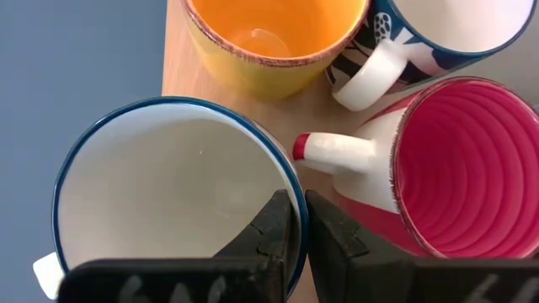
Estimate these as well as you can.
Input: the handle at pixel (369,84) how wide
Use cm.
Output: Maybe 1.7 cm.
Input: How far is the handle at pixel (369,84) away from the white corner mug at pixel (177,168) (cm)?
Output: ~10.4 cm
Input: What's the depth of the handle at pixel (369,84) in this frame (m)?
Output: Close to 0.136 m.
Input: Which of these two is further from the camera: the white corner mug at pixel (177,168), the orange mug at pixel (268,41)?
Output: The orange mug, I'd say.
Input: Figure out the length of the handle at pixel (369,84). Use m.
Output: 0.039 m.
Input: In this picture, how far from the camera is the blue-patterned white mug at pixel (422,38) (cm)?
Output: It's about 12.1 cm away.
